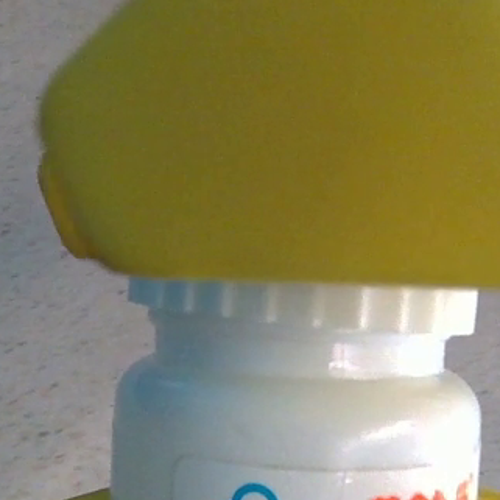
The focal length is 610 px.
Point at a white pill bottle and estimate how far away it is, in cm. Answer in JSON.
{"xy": [298, 450], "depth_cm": 6.0}
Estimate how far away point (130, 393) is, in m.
0.07
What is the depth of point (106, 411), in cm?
32.1
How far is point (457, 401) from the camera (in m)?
0.07
